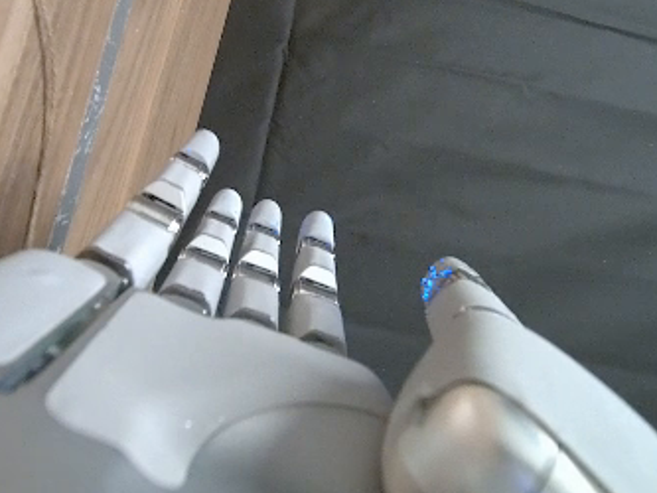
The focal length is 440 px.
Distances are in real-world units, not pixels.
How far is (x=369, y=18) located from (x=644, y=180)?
14.91 inches

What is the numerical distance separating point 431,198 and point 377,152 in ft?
0.27

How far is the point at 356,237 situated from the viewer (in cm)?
52.4

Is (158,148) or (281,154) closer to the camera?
(158,148)

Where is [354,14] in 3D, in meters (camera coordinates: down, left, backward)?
(-0.253, -0.028, -0.508)

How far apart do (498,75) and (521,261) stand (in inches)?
8.14

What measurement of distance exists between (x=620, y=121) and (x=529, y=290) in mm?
219

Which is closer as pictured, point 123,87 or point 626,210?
point 123,87

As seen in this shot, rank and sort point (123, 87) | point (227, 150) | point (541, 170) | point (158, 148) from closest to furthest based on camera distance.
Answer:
point (123, 87), point (158, 148), point (227, 150), point (541, 170)

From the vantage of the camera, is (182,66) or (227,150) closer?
(182,66)

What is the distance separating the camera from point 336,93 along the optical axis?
1.673ft

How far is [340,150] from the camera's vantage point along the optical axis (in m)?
0.52

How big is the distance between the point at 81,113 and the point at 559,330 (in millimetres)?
559

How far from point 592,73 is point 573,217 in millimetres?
161

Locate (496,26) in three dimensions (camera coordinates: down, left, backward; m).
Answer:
(-0.243, -0.196, -0.532)

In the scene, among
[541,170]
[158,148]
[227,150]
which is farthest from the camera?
[541,170]

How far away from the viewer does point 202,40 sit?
0.42 metres

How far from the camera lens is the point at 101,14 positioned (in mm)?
213

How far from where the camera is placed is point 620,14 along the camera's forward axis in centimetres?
55.4

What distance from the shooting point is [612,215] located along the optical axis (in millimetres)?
571

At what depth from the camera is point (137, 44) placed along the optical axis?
0.27m

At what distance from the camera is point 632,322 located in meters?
0.58

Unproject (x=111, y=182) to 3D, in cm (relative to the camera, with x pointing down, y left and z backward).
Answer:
(-4.1, 14.9, -28.3)
